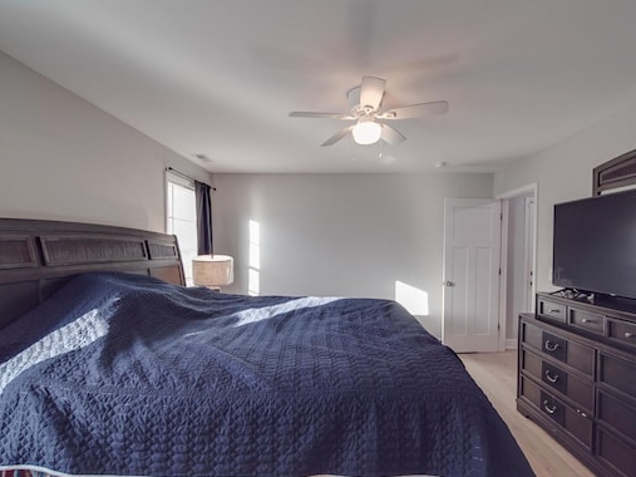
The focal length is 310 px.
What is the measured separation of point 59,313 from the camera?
5.28 feet

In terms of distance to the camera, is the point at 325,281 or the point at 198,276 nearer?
the point at 198,276

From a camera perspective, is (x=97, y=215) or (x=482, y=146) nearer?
(x=97, y=215)

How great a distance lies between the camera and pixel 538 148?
3.18m

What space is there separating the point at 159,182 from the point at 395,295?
3213 mm

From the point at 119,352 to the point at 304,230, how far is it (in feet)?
10.4

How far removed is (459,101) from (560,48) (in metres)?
0.65

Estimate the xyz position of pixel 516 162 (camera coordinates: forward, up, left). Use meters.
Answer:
(3.69, 0.91, -2.43)

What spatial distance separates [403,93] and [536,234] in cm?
225

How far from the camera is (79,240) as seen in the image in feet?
6.79

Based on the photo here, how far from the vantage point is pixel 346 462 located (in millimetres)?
985

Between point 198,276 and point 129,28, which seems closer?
point 129,28

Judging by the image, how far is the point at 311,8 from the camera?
143 cm

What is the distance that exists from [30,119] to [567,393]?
386cm

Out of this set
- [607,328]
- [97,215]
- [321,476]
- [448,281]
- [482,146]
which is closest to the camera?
[321,476]

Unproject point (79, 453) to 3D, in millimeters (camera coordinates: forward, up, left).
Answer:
(1043, -734, 805)

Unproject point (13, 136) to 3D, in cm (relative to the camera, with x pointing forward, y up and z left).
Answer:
(188, 56, 171)

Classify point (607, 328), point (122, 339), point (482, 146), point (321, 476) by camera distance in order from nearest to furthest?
point (321, 476)
point (122, 339)
point (607, 328)
point (482, 146)

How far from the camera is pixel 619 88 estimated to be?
6.49 feet

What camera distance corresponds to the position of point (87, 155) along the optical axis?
2388 millimetres

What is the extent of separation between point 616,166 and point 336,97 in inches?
83.8

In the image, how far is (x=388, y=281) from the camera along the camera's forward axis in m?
4.30

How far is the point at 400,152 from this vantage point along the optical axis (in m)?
3.39
